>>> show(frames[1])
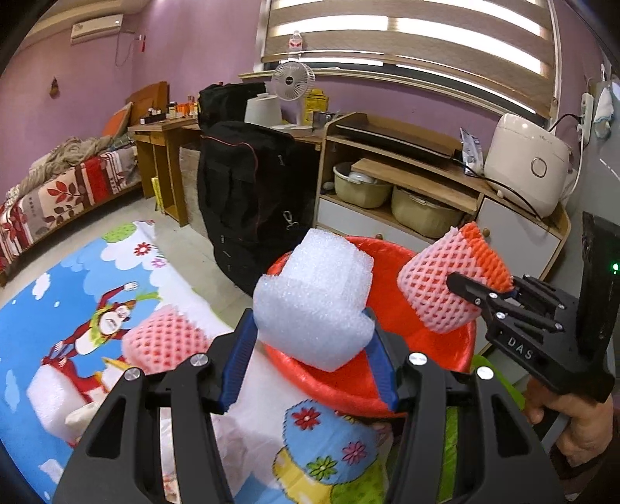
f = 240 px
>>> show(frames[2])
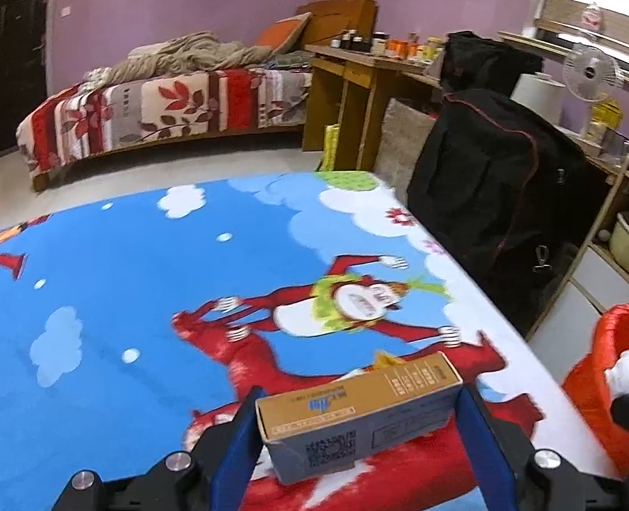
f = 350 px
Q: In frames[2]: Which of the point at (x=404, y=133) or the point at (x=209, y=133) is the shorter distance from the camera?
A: The point at (x=404, y=133)
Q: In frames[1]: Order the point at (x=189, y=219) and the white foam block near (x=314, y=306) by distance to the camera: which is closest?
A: The white foam block near (x=314, y=306)
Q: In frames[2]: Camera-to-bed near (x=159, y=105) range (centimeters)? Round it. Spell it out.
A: One hundred eighty-one centimetres
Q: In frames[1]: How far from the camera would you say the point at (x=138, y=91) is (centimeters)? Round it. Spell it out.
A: One hundred sixty-nine centimetres
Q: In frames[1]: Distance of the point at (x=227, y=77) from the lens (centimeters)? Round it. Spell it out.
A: One hundred fourteen centimetres
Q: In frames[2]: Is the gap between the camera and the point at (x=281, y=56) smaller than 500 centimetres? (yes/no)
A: Yes
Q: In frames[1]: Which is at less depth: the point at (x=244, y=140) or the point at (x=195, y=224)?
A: The point at (x=244, y=140)
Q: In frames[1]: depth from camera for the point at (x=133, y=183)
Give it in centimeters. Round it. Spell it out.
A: One hundred sixty-six centimetres
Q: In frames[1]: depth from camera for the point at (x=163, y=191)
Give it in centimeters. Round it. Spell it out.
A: One hundred forty-eight centimetres
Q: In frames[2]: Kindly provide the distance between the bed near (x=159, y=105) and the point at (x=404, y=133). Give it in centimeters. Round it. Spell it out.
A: One hundred forty-three centimetres
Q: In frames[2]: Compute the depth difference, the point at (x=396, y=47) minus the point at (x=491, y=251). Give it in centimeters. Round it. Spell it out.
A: Eighty-nine centimetres
